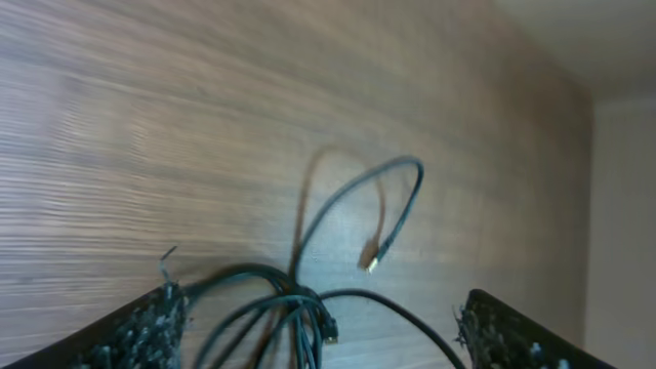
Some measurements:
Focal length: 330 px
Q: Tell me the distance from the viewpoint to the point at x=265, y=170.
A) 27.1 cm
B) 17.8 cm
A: A
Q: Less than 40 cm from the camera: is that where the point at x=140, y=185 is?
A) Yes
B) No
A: A
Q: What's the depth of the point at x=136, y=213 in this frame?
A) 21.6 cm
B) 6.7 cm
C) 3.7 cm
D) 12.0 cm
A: A
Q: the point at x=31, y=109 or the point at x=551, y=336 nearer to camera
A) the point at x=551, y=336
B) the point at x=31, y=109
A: A
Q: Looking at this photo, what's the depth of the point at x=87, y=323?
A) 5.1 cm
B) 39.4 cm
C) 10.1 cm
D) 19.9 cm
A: D
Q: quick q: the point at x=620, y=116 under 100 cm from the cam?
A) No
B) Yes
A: B
